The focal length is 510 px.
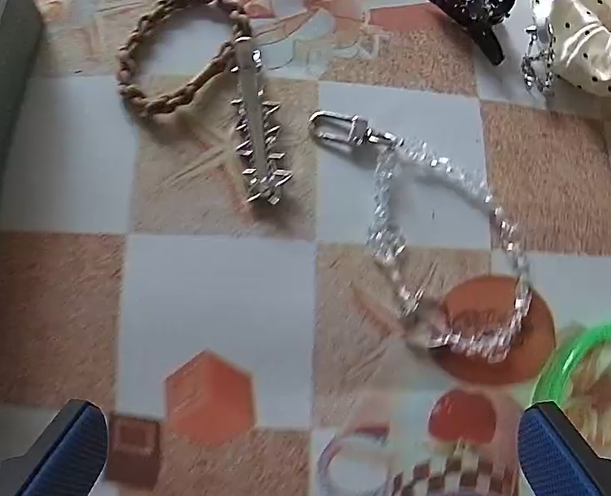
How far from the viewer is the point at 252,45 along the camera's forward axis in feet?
0.582

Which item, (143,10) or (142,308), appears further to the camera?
(143,10)

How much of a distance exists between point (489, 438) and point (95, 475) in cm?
13.5

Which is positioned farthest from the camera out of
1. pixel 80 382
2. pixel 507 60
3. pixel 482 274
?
pixel 507 60

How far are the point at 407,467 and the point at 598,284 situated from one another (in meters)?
0.107

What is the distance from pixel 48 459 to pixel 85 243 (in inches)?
4.02

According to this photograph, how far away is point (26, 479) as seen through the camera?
7.4 centimetres

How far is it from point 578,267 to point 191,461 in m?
0.164

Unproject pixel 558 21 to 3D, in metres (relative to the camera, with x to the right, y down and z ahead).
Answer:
(0.112, -0.101, 0.191)

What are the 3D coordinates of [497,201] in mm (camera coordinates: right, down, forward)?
(74, -18, 188)

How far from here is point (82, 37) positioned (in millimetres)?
186

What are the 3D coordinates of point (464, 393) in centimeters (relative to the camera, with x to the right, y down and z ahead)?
(5.7, 5.2, 17.1)

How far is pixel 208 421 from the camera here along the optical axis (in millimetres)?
162

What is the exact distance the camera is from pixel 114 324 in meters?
0.165

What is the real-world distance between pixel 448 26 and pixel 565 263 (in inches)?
4.43

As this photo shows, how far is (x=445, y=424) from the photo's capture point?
0.168 meters

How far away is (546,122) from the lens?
198 mm

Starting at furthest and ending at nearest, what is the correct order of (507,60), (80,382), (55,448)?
1. (507,60)
2. (80,382)
3. (55,448)

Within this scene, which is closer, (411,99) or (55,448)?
(55,448)

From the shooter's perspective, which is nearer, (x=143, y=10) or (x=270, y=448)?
(x=270, y=448)

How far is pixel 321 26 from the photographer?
0.643 ft

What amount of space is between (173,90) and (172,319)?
86mm

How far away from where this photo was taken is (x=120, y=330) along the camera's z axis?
165mm
